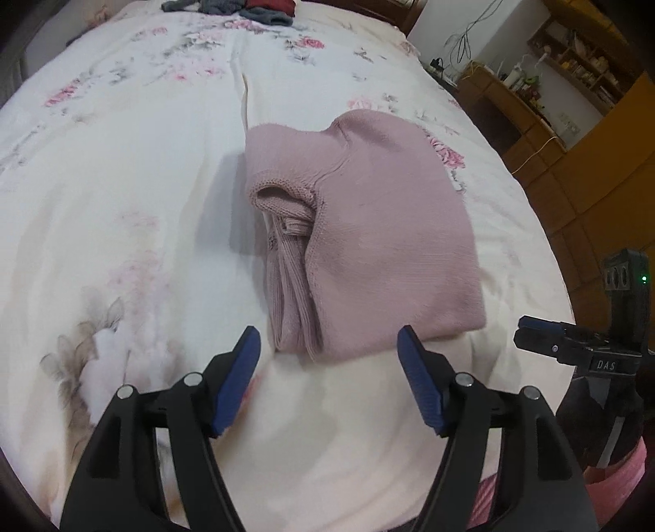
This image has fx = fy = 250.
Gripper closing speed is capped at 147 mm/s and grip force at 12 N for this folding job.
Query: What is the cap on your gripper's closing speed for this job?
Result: 147 mm/s
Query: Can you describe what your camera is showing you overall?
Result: A folded pink knit garment lies on a bed with a white floral cover, just beyond a pair of black gripper jaws with blue pads. More folded fabric in dark grey and red sits at the far end of the bed. To the right are wooden furniture and another black device held by someone in a pink sleeve.
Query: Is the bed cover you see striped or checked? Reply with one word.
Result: Floral
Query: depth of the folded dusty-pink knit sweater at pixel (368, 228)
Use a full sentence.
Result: Relative to the camera, the folded dusty-pink knit sweater at pixel (368, 228) sits at a depth of 18.5 cm.
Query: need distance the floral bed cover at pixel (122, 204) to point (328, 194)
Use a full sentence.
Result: A straight line from the floral bed cover at pixel (122, 204) to point (328, 194) would be 19.3 cm long.
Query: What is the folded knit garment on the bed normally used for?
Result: It is normally worn to keep a person warm.
